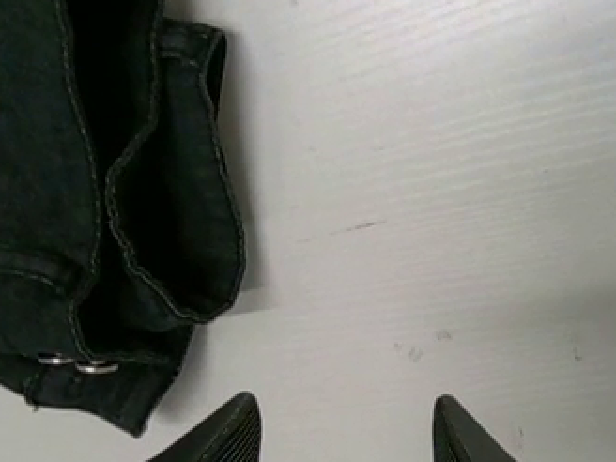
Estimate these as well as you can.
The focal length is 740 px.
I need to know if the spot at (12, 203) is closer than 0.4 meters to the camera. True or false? true
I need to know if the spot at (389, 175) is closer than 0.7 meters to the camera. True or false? true
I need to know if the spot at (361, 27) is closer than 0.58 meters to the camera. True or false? true
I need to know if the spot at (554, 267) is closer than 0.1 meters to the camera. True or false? false
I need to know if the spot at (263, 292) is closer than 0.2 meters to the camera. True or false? false
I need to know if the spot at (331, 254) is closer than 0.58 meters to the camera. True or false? true
